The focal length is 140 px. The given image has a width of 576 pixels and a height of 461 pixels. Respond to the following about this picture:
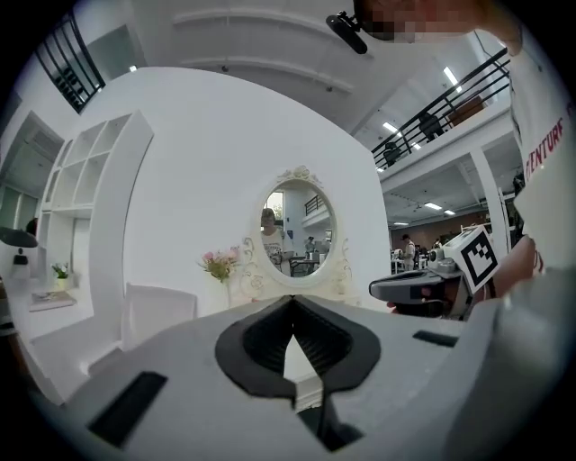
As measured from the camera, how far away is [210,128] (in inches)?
28.29

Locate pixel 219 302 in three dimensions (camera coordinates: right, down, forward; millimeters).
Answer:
(-340, 355, 575)

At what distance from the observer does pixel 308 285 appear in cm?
72.3

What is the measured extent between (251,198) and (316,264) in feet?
1.755

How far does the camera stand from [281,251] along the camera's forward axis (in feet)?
2.453

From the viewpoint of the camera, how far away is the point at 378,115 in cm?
318.0

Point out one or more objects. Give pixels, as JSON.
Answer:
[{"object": "mirror", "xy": [297, 233]}]

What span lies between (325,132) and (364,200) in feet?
2.150

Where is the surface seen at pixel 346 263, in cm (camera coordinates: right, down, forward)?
(37.1, 21.2, 82.1)

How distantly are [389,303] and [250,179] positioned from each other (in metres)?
0.790

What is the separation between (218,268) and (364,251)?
91.8cm

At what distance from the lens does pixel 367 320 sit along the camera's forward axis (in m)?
0.058

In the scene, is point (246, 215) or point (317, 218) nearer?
point (246, 215)

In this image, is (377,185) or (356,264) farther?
(377,185)

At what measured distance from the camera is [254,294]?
0.641 meters

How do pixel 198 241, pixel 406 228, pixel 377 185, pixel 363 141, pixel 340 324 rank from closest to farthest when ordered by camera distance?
pixel 340 324 < pixel 198 241 < pixel 377 185 < pixel 363 141 < pixel 406 228

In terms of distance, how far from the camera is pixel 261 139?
0.795 m

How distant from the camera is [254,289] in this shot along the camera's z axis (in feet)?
2.115
